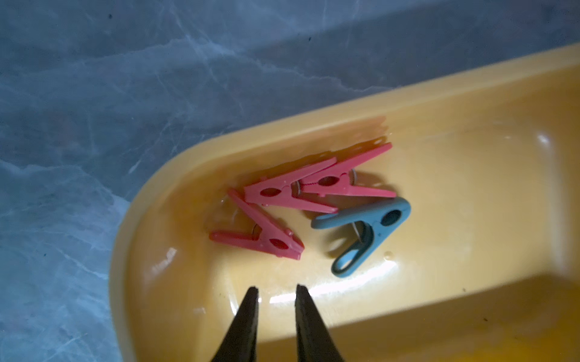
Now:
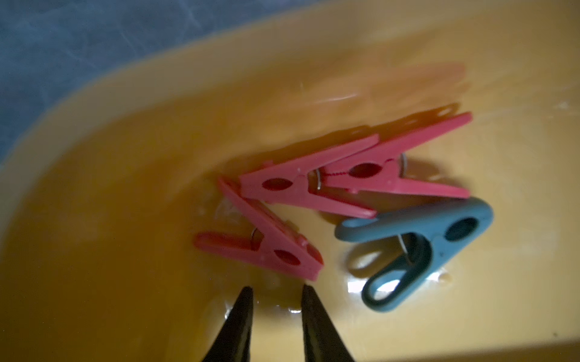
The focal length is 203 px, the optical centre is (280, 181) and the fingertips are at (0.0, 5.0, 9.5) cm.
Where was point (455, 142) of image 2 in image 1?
[386, 161]
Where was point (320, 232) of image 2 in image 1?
[301, 224]
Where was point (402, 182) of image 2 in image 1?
[352, 188]
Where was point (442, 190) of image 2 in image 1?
[378, 193]
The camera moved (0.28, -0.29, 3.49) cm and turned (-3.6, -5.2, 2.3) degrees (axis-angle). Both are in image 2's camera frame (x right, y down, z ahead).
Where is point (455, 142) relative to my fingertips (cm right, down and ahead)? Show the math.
Same point in image 1: (386, 161)
Lens distortion: small
Without the rotation = (386, 161) rotated by (3.6, 5.2, -2.3) degrees = (411, 142)
Parallax in x = 411 − 455 = -44 px
Pixels from centre = 411 − 280 = 131 px
Depth = (focal length × move right − pixels from centre × move ahead) / parallax = (203 × 0.28 − 131 × 3.49) / (-44) = (56.84 − 457.19) / (-44) = -400.35 / (-44) = 9.1 cm
Right of the camera = (x − centre x) × depth / focal length = (455 − 280) × 9.1 / 203 = 7.8 cm
Down from the camera = (y − centre y) × depth / focal length = (142 − 181) × 9.1 / 203 = -1.7 cm
From the fingertips = (right, down, depth) − fingertips = (7.8, -1.7, 9.1) − (0.0, 5.0, 9.5) = (7.8, -6.7, -0.4) cm
Would closing now pinch that exact spot? no
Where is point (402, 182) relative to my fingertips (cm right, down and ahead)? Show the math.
Same point in image 1: (352, 188)
Lens distortion: small
Without the rotation = (352, 188) rotated by (3.6, 5.2, -2.3) degrees = (373, 172)
Parallax in x = 373 − 402 = -29 px
Pixels from centre = 373 − 280 = 93 px
Depth = (focal length × move right − pixels from centre × move ahead) / parallax = (203 × 0.28 − 93 × 3.49) / (-29) = (56.84 − 324.57) / (-29) = -267.73 / (-29) = 9.2 cm
Right of the camera = (x − centre x) × depth / focal length = (402 − 280) × 9.2 / 203 = 5.5 cm
Down from the camera = (y − centre y) × depth / focal length = (182 − 181) × 9.2 / 203 = 0.0 cm
From the fingertips = (right, down, depth) − fingertips = (5.5, 0.0, 9.2) − (0.0, 5.0, 9.5) = (5.5, -5.0, -0.3) cm
Would closing now pinch that exact spot? no
